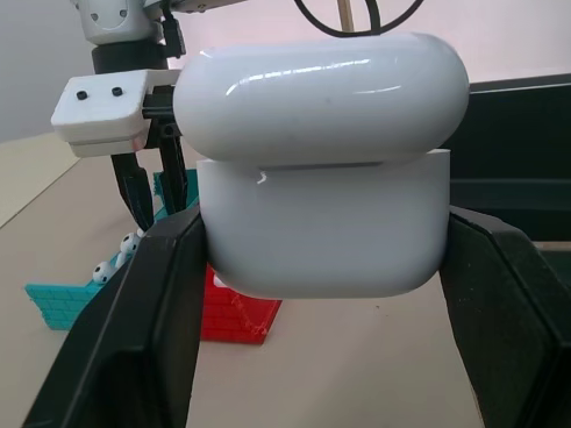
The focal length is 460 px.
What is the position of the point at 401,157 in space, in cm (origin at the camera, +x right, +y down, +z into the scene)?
(1.9, -0.9, 7.7)

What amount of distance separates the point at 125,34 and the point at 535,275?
269mm

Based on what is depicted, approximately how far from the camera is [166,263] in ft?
0.240

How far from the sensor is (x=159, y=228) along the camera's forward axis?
85 mm

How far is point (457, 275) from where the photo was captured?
8.7cm

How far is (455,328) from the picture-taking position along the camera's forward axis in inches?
3.51

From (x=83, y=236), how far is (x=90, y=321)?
0.349 meters

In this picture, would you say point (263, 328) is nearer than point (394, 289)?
No

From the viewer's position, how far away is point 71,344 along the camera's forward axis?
0.062m

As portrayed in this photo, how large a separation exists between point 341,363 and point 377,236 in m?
0.136

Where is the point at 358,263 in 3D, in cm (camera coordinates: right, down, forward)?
(1.4, 0.9, 8.8)

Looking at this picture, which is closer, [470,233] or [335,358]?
[470,233]

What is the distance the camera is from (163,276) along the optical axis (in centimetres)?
7.0

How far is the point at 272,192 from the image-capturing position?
8.5 cm

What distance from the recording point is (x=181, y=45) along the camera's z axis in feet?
0.970

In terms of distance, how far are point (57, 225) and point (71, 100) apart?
21.8cm

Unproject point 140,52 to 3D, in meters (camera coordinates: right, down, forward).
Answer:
(-0.090, -0.100, 0.280)

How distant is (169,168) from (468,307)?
248 millimetres

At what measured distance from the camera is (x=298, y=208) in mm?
86

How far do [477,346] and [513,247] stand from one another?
1.8 cm
